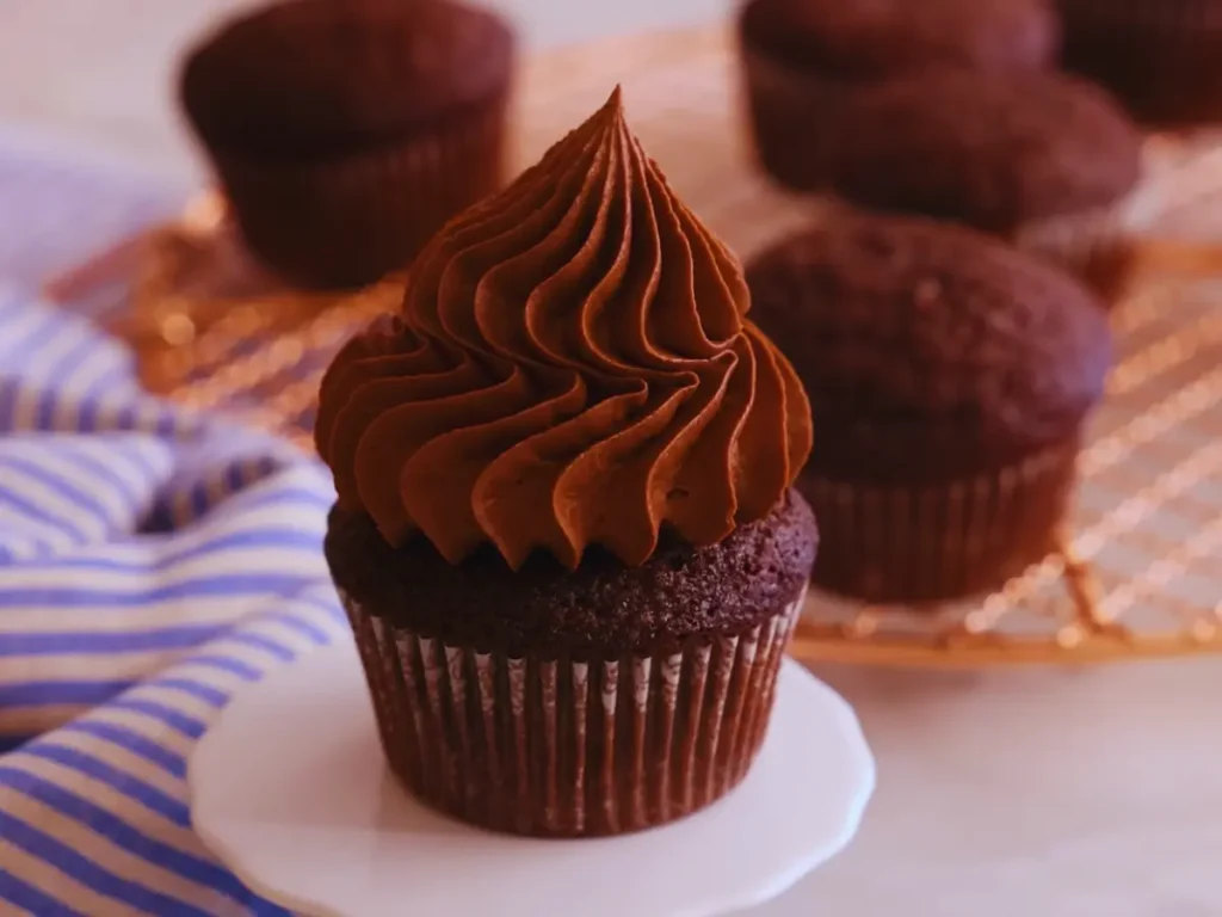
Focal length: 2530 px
Wider than 38 mm? I mean the chocolate frosting swirl at x=568, y=375.
yes

What's the as-the-crow-flies distance from the cupcake liner at x=572, y=726 to the chocolate frosting swirl at x=568, y=375, in millimeters? Answer in a sentence.
I'd say 52 mm.

From the camera, how far is the chocolate frosting swirl at x=568, y=375, in millimeters? Answer in a sentence.
I'd say 350 mm.

What's the distance to the cupcake liner at x=572, y=726 from the camera position, in millimeters? Tell me briefly.
About 364 mm from the camera.

